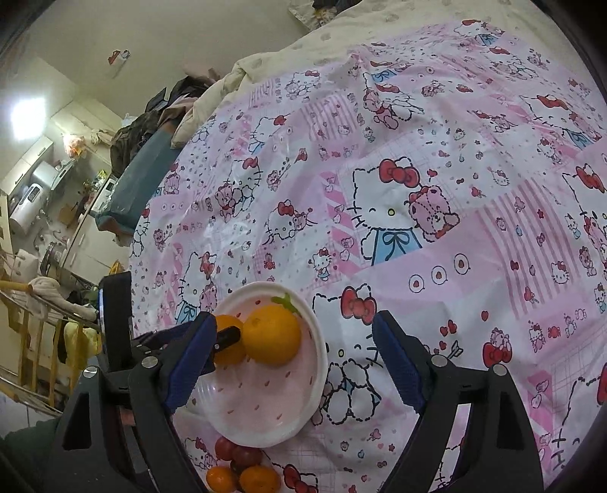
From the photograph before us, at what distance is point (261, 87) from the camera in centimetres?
54.2

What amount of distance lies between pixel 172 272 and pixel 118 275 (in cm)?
27.2

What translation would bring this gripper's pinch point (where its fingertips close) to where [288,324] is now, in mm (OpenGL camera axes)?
(-7, -36, -101)

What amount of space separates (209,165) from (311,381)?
1.701ft

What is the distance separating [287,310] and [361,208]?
142mm

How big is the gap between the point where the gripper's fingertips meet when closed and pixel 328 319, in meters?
0.105

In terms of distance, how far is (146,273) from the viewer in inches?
18.17

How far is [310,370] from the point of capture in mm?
212

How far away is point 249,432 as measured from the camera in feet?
0.648

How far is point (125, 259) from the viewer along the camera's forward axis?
2.093 metres

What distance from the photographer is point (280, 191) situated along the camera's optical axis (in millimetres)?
337

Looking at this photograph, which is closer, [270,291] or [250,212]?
[270,291]

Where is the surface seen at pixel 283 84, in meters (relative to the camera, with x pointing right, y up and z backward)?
(-0.026, 0.446, -0.505)

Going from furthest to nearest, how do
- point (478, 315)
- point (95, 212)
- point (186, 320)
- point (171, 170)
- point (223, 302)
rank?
point (95, 212) → point (171, 170) → point (186, 320) → point (223, 302) → point (478, 315)

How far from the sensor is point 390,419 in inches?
5.81

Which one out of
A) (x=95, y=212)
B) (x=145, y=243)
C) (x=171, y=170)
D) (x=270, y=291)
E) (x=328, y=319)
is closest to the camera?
(x=328, y=319)

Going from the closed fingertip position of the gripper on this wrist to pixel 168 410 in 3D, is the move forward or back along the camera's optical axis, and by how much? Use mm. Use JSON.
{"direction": "back", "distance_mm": 76}

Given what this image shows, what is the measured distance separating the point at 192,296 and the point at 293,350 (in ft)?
0.723

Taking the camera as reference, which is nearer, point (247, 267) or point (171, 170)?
point (247, 267)

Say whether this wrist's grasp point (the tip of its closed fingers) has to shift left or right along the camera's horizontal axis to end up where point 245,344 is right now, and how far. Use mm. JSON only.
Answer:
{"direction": "left", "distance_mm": 52}

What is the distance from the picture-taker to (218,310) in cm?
30.6

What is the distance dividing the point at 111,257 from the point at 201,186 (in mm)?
2274

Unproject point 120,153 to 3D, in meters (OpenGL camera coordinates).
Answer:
(-0.674, 0.387, -0.665)

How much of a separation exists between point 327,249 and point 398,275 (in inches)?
3.57

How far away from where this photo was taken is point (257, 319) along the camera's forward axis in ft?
0.751

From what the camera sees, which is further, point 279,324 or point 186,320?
point 186,320

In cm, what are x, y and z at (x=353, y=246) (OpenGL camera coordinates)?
(6.3, 0.6, -24.3)
